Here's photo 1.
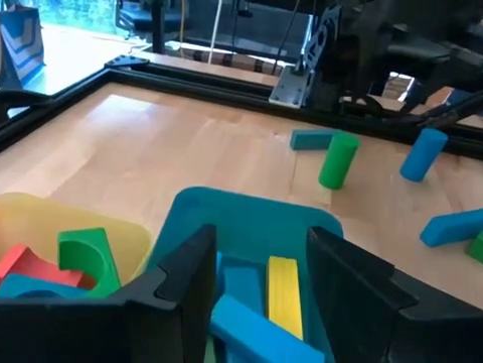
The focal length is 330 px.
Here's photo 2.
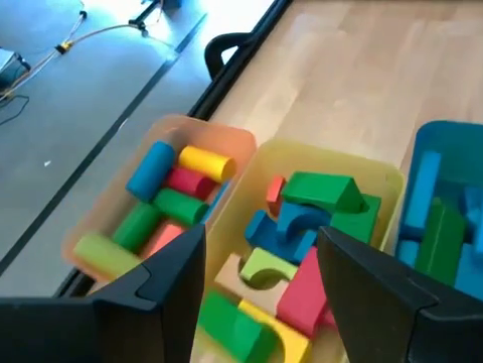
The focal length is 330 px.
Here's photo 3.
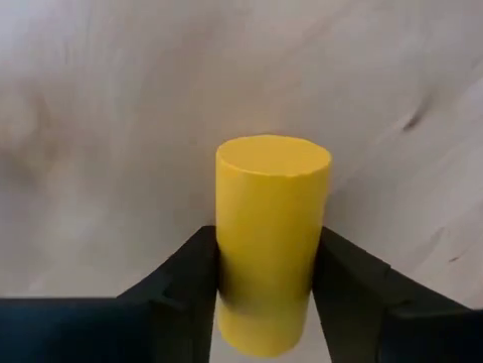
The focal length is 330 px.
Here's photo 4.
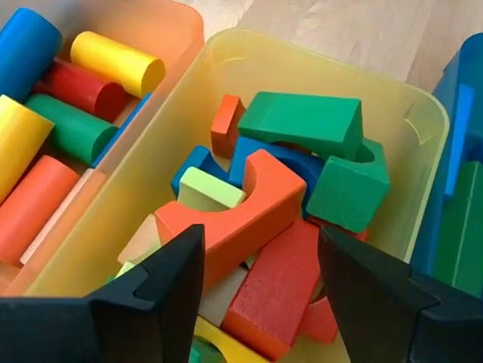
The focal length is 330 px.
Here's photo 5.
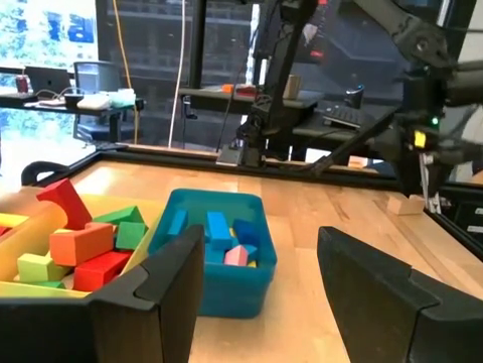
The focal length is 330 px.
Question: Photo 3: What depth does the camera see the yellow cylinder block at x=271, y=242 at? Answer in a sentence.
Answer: It's about 8.2 cm away.

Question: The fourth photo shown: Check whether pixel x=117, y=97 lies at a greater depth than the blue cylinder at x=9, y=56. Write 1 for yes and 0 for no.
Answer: 1

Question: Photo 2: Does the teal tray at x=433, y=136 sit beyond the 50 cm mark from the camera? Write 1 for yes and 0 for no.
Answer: 0

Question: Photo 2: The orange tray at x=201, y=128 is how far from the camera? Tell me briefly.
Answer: Around 35.1 cm.

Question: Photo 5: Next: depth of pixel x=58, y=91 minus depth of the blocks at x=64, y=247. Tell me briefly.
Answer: Just about 190.2 cm.

